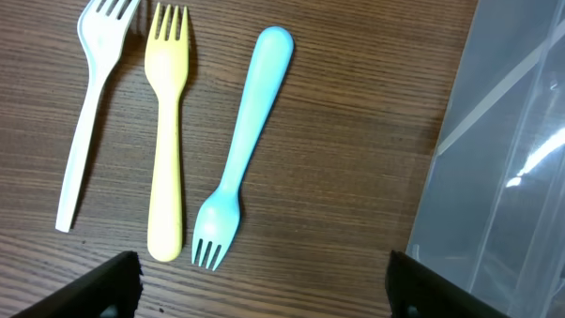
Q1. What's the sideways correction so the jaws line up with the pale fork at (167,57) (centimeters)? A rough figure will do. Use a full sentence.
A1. The TCP must translate sideways to align with the pale fork at (167,57), by 6 cm to the left.

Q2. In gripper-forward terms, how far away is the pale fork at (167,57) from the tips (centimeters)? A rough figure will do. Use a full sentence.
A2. The gripper's remaining advance to be level with the pale fork at (167,57) is 12 cm.

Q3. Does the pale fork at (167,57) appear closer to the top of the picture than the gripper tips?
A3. Yes.

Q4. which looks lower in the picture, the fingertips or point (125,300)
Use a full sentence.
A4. Point (125,300) is lower in the picture.

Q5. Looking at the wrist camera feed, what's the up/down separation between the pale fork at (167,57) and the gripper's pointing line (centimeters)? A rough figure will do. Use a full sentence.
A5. According to the wrist camera, the pale fork at (167,57) sits relative to the claw's center line at 5 cm up.

